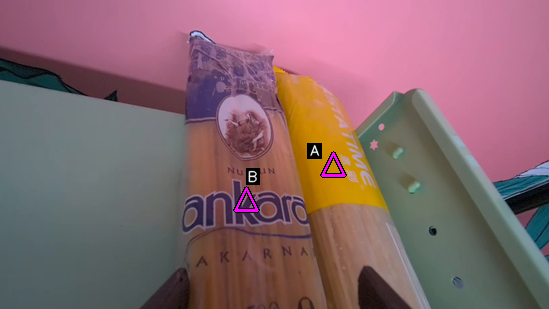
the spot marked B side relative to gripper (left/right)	Left
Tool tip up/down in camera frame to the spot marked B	Up
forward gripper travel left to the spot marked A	3.1 inches
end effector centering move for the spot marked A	Right by 1.8 inches / up by 0.3 inches
